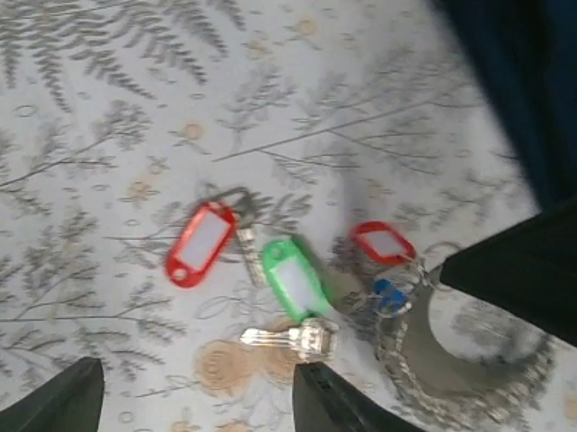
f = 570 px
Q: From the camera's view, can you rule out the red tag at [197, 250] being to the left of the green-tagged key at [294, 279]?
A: No.
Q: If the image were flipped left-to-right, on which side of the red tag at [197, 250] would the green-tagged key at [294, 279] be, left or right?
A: Left.
